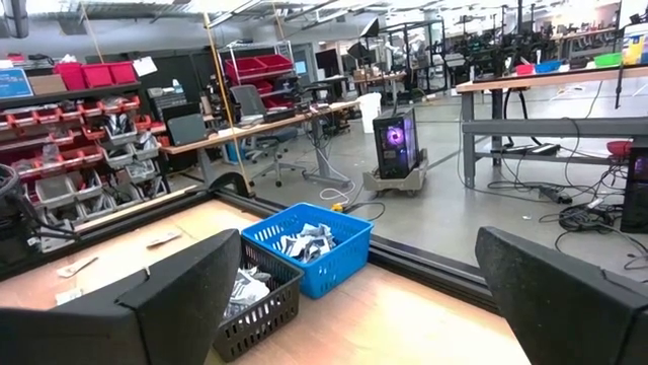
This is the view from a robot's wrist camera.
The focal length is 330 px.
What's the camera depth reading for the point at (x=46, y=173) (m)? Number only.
2.11
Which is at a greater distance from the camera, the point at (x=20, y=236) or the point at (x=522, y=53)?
point at (x=522, y=53)
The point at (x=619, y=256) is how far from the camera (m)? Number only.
1.46
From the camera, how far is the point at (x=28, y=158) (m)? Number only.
2.05
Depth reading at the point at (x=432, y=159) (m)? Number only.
3.03
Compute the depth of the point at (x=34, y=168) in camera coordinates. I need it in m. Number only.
2.03
